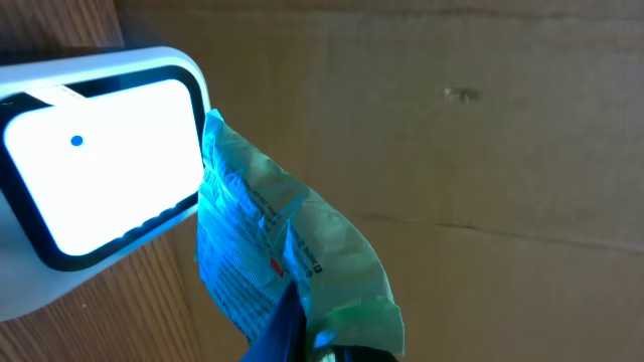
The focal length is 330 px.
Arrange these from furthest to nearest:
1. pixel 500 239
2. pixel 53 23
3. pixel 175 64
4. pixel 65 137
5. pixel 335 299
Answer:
pixel 500 239, pixel 53 23, pixel 175 64, pixel 65 137, pixel 335 299

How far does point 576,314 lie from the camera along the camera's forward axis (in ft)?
0.857

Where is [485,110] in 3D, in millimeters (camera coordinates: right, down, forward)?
(108, -45, 211)

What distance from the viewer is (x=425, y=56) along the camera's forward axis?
0.204 m

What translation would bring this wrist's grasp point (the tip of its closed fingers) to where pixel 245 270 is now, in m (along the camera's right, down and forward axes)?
(-0.026, -0.002, 0.020)

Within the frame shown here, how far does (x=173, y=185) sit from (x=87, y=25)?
0.121 meters

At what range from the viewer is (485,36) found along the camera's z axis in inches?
7.59

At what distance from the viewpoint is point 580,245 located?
236 mm

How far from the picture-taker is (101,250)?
0.136m

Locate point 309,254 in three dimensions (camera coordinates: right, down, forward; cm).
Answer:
(-0.3, 2.0, 8.6)

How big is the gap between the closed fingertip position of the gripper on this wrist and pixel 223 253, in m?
0.047

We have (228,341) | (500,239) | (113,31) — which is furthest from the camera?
(228,341)

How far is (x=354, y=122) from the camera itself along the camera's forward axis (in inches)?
9.17

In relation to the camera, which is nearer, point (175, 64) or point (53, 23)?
point (175, 64)

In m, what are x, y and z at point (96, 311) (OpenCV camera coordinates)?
(-0.151, 0.089, 0.219)

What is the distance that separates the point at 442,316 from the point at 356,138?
18.5 centimetres

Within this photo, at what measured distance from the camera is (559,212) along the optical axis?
0.229 meters

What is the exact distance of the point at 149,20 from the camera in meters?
0.227

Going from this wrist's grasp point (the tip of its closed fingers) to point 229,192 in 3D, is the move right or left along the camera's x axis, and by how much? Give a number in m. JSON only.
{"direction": "left", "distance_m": 0.031}

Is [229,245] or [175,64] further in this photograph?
[175,64]

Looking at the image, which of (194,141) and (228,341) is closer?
(194,141)

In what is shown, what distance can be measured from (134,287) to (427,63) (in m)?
0.267

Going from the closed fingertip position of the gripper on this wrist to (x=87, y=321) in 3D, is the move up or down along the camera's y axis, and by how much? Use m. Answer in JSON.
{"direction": "down", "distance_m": 0.059}

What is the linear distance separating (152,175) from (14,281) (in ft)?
0.198

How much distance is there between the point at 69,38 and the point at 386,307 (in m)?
0.221

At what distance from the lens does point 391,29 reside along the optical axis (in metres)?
0.202

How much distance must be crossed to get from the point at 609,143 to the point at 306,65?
19.9cm
